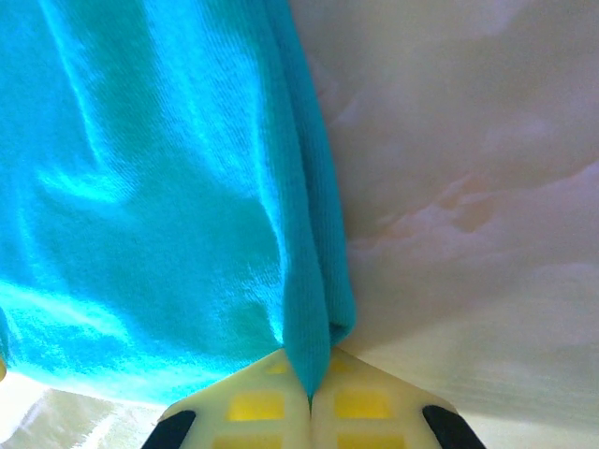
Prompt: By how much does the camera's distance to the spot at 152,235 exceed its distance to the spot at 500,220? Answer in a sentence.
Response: Subtracting the depth of the spot at 500,220 from that of the spot at 152,235 gives 33 millimeters.

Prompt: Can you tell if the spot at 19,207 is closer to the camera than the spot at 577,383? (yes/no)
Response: No

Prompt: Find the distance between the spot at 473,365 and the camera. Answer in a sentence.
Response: The estimated depth of the spot at 473,365 from the camera is 78 millimeters.

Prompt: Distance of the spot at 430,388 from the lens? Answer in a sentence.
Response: From where the picture was taken, the spot at 430,388 is about 86 millimeters away.

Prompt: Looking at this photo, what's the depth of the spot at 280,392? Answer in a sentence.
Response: In this image, the depth of the spot at 280,392 is roughly 70 millimeters.

